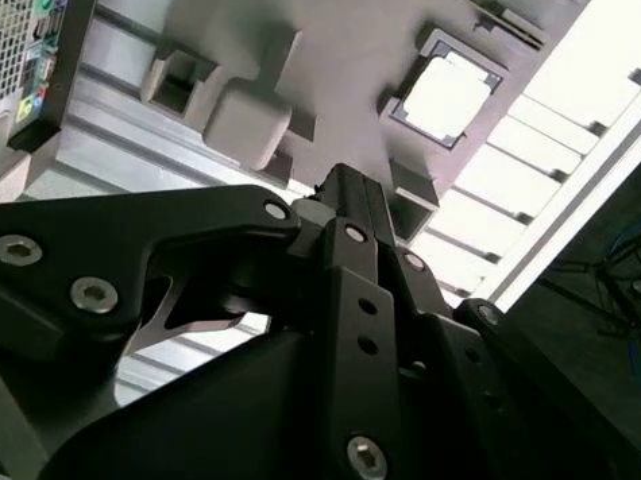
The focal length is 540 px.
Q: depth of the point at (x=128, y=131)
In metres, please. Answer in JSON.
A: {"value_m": 0.372}
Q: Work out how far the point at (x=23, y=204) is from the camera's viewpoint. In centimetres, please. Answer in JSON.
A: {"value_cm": 8.2}
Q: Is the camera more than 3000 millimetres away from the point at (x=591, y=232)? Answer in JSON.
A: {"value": false}
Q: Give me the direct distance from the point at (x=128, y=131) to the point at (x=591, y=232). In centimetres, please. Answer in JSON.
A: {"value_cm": 127.0}
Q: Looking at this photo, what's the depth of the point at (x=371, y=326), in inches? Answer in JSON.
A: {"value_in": 3.5}
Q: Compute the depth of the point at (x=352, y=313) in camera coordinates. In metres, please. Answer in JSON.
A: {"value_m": 0.090}
